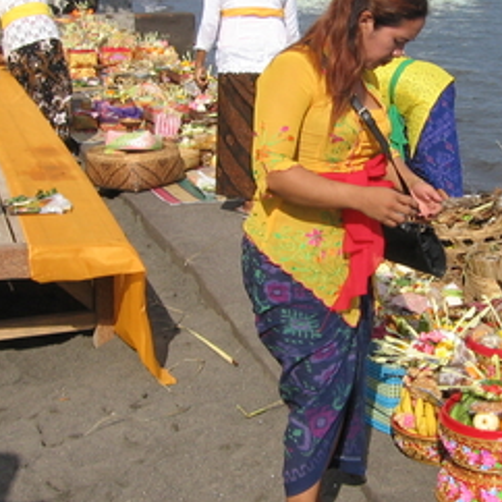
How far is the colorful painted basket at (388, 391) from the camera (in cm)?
413.7
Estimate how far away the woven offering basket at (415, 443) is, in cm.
391.2
